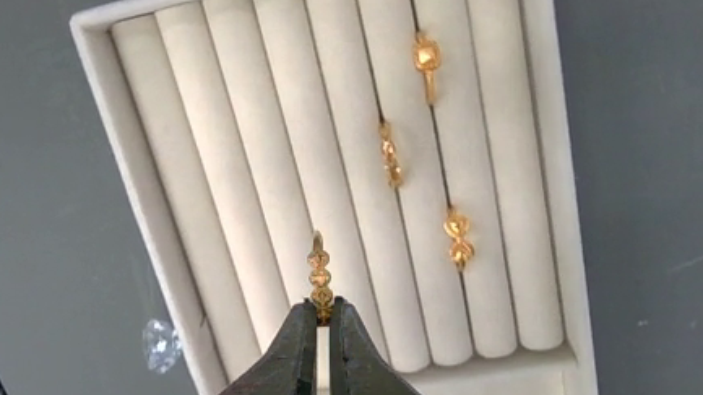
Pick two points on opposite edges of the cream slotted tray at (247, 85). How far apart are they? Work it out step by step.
True size ≈ 13.4 cm
Edges: (139, 225), (573, 170)
Size in pixels = √((573 − 139)² + (225 − 170)²) = 437 px
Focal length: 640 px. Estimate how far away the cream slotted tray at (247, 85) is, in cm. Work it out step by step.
Distance = focal length × true size ÷ size in pixels = 640 × 13.4 ÷ 437 = 19.6 cm
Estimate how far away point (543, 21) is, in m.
0.178
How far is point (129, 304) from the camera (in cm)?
24.1
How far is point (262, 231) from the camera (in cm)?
21.5
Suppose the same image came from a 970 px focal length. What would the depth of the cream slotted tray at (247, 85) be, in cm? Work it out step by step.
Distance = focal length × true size ÷ size in pixels = 970 × 13.4 ÷ 437 = 29.7 cm
